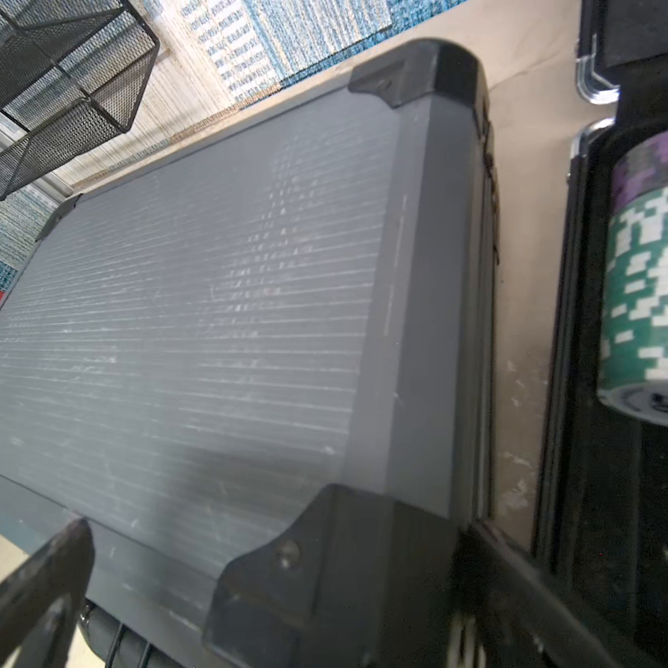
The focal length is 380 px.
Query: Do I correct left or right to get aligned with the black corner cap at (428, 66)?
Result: right
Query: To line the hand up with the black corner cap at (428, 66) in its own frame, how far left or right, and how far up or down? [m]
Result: 0.053 meters right; 0.107 meters up
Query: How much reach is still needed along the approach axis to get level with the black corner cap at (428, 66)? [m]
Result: 0.100 meters
